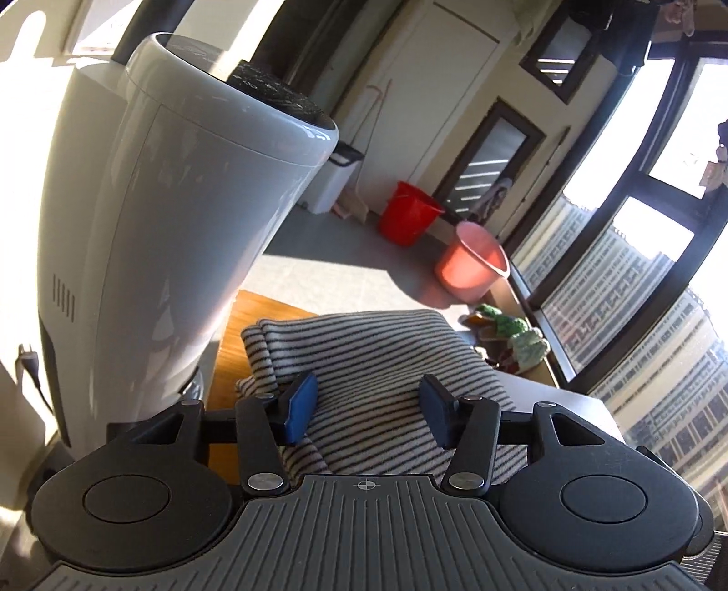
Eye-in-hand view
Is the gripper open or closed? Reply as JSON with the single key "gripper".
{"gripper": "open"}

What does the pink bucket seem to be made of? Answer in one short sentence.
It seems to be made of plastic.

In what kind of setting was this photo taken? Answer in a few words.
A sunlit room with large windows

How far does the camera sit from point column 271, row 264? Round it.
1.2 meters

